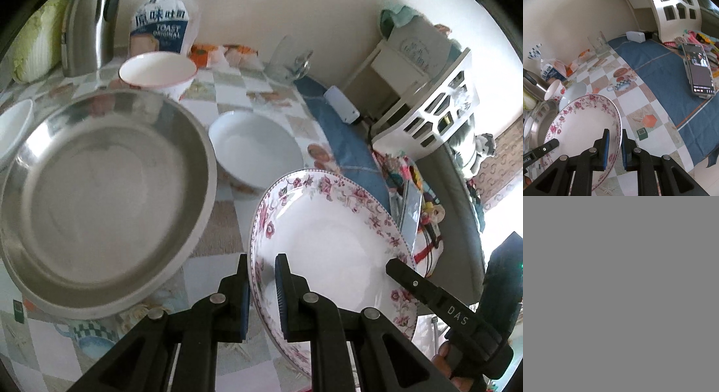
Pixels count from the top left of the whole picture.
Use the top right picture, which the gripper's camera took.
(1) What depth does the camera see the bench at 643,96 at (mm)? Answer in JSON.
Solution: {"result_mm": 234}
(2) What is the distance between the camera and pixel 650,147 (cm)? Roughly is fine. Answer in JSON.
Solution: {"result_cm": 16}
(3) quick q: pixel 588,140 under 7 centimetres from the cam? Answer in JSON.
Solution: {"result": false}
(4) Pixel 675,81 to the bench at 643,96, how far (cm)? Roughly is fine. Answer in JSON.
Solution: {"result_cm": 10}
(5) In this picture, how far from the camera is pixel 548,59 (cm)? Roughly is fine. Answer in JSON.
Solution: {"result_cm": 38}
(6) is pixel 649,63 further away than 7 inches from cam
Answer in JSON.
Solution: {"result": true}
